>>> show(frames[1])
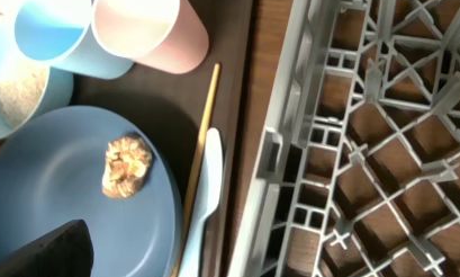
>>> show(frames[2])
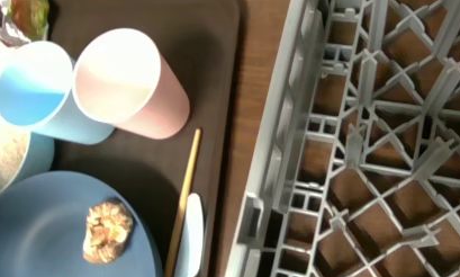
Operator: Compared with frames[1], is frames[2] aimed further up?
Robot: yes
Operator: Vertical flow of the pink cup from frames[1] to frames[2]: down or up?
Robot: down
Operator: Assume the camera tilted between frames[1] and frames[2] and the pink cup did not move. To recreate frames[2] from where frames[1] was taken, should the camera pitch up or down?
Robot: up
